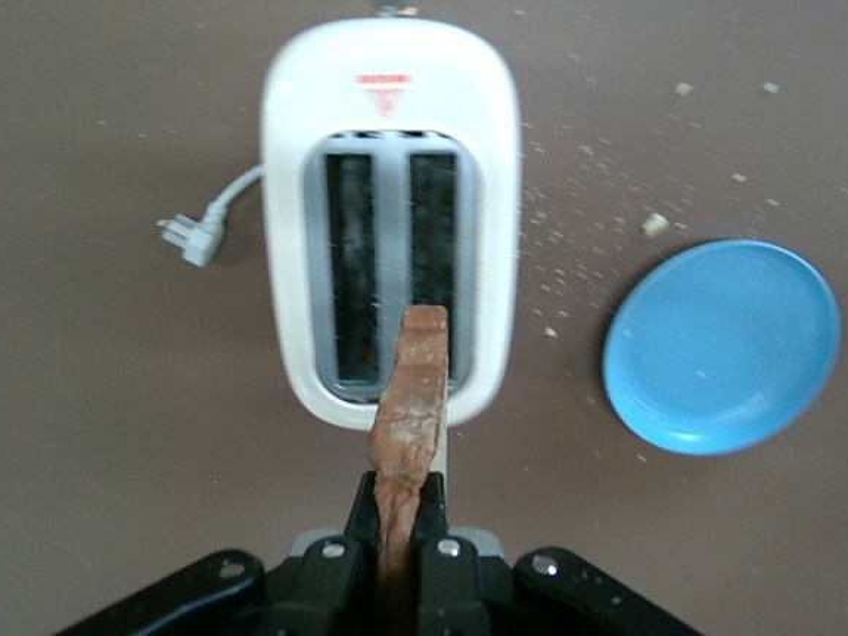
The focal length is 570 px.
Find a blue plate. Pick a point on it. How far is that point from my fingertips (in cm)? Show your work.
Where the fingertips would meet: pixel (402, 504), depth ≈ 16.4 cm
Blue plate: pixel (720, 348), depth ≈ 49.7 cm
Ahead = object depth - fingertip depth = 49.7 - 16.4 = 33.3 cm
Right of the fingertips ≈ 25.7 cm
Down from the fingertips ≈ -0.9 cm
Total distance = √(ahead² + right² + down²) = √(33.3² + 25.7² + (-0.9)²) = 42.1 cm
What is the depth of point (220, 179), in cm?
43.6
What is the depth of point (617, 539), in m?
0.57
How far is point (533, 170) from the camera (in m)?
0.45
